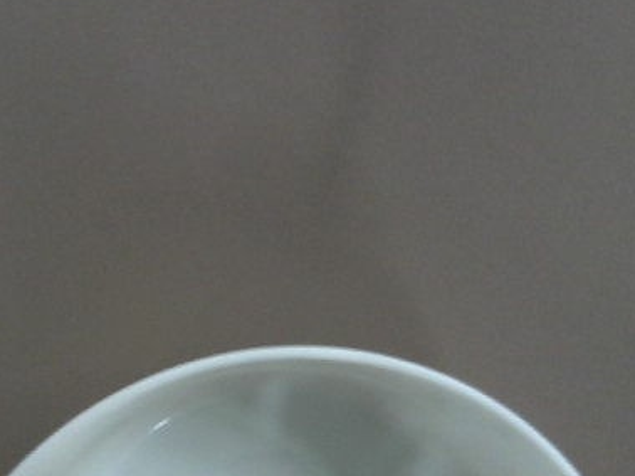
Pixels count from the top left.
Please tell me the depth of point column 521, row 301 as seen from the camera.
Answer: 0.175 m.
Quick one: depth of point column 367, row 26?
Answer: 0.169 m.
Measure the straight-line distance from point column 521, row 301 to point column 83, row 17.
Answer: 0.111 m.
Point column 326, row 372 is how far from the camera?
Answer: 0.159 m.
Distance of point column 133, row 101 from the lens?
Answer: 0.162 m.
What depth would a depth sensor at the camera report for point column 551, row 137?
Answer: 0.175 m.
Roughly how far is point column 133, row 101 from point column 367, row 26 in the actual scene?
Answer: 0.051 m.
